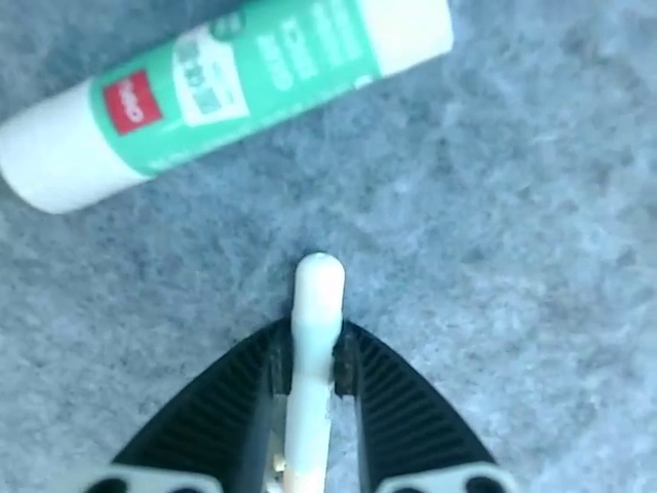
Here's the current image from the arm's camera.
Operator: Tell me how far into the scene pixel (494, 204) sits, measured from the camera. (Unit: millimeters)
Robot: 101 millimetres.
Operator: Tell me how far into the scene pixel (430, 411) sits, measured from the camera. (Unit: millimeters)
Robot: 93 millimetres.
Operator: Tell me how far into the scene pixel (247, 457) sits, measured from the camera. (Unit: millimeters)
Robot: 83 millimetres.
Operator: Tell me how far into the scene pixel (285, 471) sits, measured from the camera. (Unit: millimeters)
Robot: 126 millimetres.
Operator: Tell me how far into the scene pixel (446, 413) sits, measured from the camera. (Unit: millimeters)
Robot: 93 millimetres.
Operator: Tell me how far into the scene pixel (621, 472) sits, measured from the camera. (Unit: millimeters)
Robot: 137 millimetres.
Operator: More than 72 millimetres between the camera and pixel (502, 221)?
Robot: Yes.
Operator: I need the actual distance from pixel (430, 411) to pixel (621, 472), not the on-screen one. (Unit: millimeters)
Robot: 86 millimetres.
